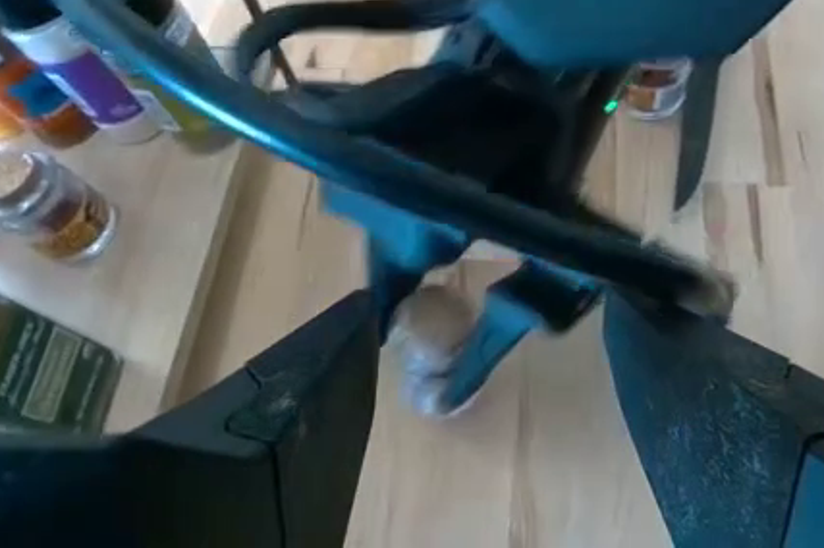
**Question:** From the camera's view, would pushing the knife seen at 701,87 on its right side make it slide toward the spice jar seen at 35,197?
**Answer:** yes

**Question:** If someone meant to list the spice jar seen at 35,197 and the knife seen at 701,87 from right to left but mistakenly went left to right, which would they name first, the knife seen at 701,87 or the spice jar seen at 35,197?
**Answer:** the spice jar

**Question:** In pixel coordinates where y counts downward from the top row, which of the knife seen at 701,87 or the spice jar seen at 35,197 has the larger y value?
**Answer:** the spice jar

